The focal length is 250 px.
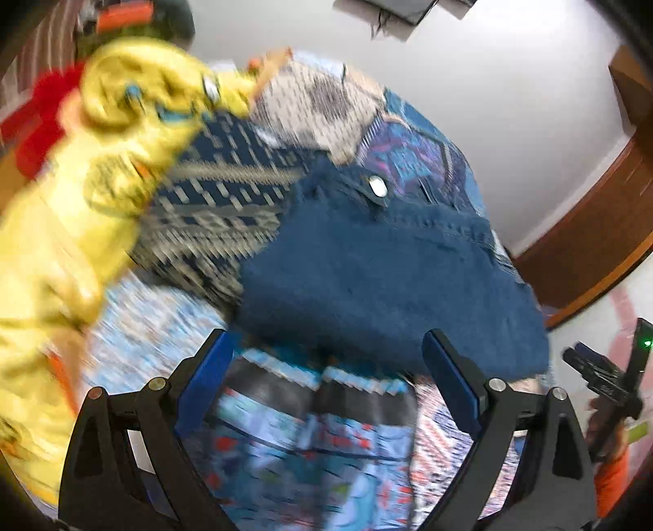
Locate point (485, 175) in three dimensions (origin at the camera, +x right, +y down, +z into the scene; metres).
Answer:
(1.104, -0.619, 1.407)

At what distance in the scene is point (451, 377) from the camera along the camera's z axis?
3.03 inches

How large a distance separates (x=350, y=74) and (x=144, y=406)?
0.662 m

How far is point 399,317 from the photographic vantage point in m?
0.198

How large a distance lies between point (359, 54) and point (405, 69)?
25.1 centimetres

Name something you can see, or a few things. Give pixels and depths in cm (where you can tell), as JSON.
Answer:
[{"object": "folded blue denim garment", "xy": [380, 278], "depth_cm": 21.6}, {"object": "metal button", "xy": [378, 186], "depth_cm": 24.1}, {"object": "patchwork bedspread", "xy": [286, 441], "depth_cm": 15.0}, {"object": "navy patterned cloth", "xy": [220, 213], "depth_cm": 20.7}, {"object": "yellow printed garment", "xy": [82, 196]}]

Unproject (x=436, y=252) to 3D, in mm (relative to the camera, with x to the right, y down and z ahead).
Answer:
(126, -13, 270)

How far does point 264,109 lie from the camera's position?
33.8 centimetres

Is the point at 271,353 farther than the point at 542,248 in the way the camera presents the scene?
No

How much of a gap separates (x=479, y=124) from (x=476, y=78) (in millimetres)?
303

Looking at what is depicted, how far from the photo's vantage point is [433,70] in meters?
0.937

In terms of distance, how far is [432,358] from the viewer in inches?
3.74

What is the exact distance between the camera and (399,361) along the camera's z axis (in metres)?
0.181

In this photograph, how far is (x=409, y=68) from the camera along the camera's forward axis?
0.961 metres

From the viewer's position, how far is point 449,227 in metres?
0.290

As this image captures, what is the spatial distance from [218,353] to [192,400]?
0.027 m

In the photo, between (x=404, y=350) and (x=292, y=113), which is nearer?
(x=404, y=350)

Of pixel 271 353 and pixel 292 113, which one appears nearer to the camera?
pixel 271 353
